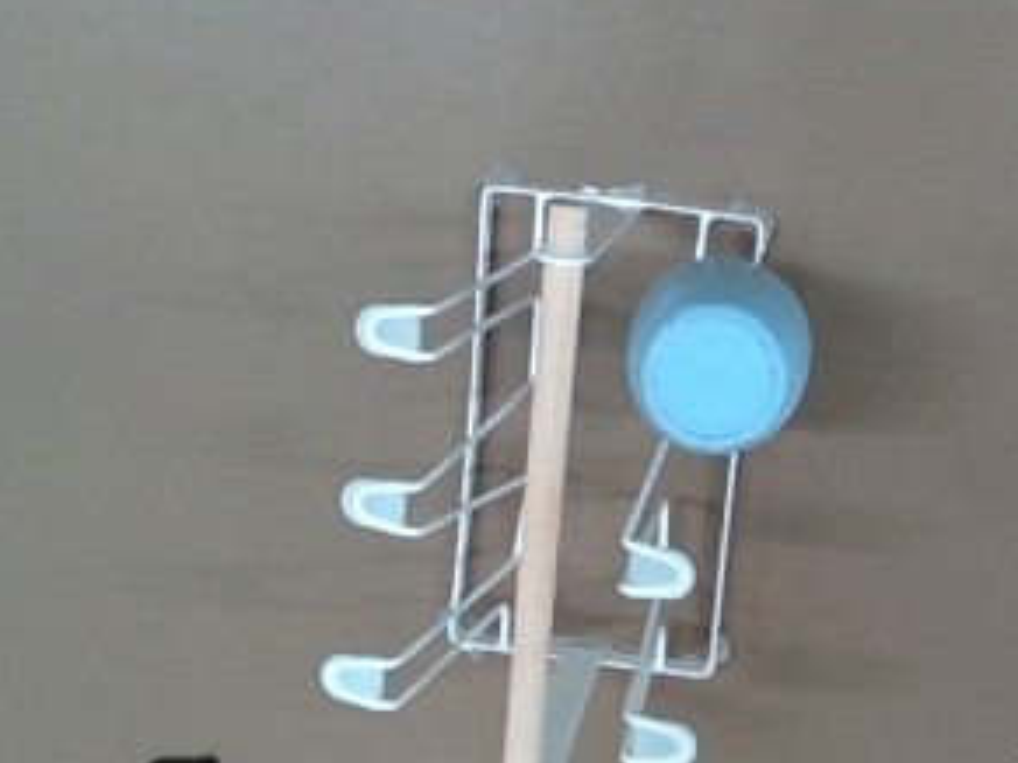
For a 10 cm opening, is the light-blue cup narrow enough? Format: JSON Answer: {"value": true}
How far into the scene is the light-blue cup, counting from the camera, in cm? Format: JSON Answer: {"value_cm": 48.2}
